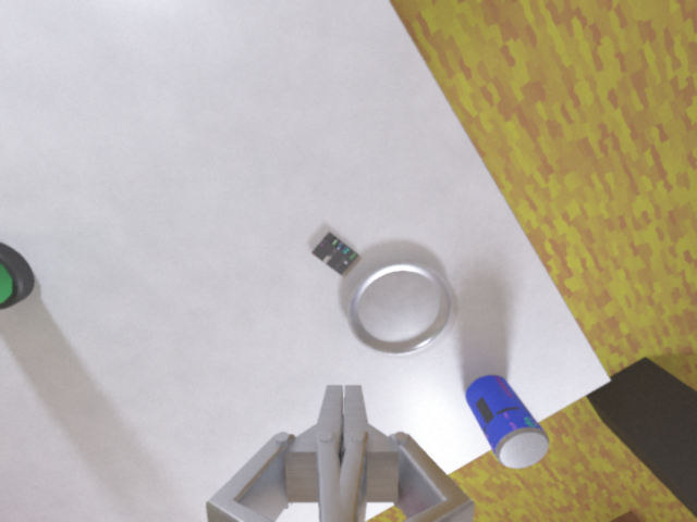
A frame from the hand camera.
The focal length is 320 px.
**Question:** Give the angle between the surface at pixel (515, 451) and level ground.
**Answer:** 0°

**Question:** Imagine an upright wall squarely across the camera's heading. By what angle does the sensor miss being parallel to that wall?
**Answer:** 69°

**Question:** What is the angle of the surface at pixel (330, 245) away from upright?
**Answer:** 90°

